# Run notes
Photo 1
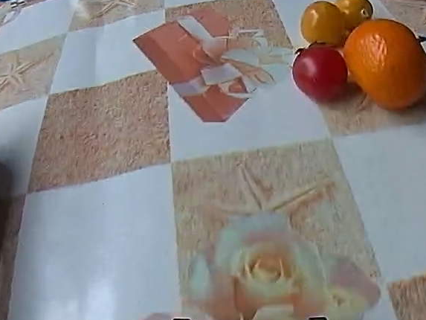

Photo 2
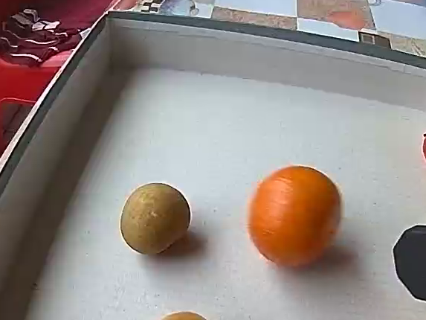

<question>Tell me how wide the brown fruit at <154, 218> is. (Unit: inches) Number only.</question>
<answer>1.0</answer>
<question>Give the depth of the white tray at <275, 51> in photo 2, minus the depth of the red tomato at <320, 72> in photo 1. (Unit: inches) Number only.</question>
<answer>2.6</answer>
